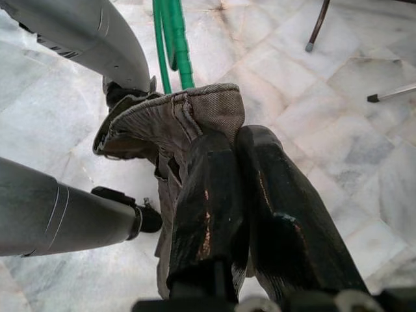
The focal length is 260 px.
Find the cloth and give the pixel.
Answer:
(182, 119)

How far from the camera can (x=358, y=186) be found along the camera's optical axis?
85.5 cm

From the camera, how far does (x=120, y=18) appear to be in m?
0.349

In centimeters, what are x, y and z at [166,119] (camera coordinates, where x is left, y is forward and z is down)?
(1.6, 9.8, -1.3)

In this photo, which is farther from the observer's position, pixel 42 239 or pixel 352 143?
pixel 352 143

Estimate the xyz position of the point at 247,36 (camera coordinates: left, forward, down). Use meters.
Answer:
(-0.151, 0.995, -0.447)

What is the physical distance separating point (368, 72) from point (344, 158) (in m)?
0.356

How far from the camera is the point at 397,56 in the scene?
0.994 m

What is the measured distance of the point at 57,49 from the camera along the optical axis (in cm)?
33.0

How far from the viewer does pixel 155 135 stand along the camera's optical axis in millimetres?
114

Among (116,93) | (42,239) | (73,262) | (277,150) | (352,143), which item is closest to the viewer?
(277,150)

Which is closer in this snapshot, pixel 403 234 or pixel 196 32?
pixel 403 234

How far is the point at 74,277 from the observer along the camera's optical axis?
71.1 centimetres

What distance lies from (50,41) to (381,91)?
1046 mm

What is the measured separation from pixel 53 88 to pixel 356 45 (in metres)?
1.124

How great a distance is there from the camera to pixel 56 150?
2.714 ft

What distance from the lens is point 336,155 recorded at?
88.0 centimetres

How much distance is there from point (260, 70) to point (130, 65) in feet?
2.161
